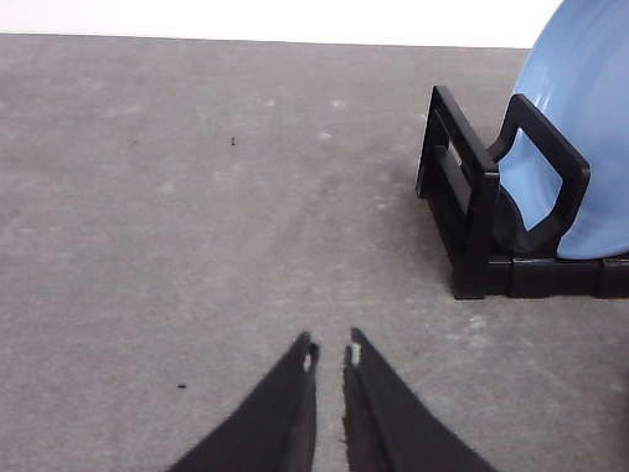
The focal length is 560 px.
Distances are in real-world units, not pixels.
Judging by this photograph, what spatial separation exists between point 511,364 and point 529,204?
0.116 m

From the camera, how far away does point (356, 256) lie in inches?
13.51

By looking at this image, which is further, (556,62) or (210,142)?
(210,142)

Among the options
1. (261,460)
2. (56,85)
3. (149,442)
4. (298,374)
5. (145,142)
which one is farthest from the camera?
(56,85)

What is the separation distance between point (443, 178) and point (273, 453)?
0.976 ft

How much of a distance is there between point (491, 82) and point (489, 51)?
120 mm

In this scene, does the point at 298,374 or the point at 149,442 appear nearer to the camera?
the point at 298,374

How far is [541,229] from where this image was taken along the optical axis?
12.16 inches

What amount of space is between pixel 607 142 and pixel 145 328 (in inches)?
11.19

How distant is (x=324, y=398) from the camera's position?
0.837ft

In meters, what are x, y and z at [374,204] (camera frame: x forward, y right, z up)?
(0.393, 0.042, 0.022)

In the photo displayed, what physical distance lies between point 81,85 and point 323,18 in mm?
300

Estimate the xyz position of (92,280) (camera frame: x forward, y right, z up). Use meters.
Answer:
(0.317, -0.122, -0.024)

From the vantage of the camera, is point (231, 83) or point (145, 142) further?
point (231, 83)

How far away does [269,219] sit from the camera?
0.373 m

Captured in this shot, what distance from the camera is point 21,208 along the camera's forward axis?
1.227 feet

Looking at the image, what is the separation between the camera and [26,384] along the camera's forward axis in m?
0.257

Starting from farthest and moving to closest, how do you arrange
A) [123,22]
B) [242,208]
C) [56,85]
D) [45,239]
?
[123,22], [56,85], [242,208], [45,239]

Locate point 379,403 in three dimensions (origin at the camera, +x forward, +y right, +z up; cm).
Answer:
(9.3, 1.1, -2.7)

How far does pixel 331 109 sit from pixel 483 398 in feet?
1.116

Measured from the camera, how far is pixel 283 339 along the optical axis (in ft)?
0.931

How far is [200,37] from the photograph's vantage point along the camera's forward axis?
2.308 ft

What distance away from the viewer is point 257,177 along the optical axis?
0.419 m
